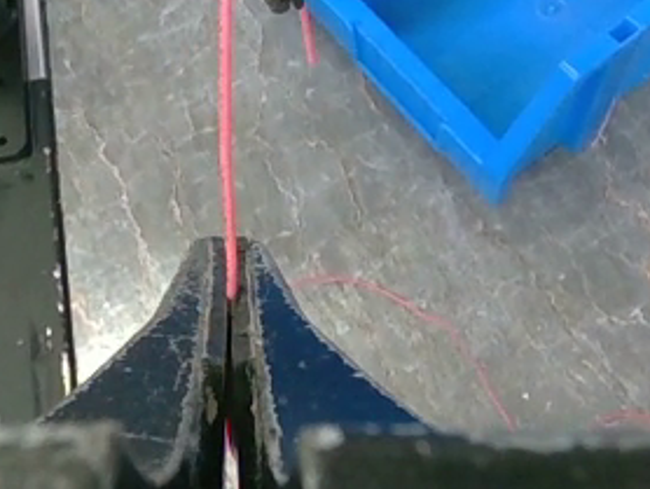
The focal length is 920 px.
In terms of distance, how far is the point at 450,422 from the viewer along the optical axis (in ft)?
1.488

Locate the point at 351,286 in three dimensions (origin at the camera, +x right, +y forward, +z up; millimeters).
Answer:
(13, 478, -21)

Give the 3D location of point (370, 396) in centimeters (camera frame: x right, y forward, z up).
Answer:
(0.4, 8.9, -1.4)

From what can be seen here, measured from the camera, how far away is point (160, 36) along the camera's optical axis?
0.535 meters

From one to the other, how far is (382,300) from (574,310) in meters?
0.094

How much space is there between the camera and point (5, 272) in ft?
1.607

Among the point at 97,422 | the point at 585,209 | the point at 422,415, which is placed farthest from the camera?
the point at 585,209

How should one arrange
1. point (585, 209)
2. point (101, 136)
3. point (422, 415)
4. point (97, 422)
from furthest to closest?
point (101, 136) → point (585, 209) → point (422, 415) → point (97, 422)

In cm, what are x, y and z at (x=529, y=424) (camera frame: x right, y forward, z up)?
(9.5, 45.1, -8.4)

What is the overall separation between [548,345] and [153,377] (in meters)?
0.393

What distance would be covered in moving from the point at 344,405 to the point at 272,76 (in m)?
0.451

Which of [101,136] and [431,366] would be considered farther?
[101,136]

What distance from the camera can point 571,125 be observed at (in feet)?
1.522

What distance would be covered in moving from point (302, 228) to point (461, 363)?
0.106 meters

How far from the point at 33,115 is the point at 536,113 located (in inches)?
11.34

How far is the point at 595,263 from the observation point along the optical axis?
18.67 inches

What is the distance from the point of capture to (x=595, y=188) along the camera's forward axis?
0.487 m

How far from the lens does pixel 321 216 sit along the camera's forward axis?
1.611 ft

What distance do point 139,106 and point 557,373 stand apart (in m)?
0.268

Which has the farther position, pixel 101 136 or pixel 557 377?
pixel 101 136

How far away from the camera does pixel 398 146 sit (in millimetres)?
502

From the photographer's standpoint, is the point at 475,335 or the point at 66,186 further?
the point at 66,186

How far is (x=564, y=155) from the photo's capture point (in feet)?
1.620
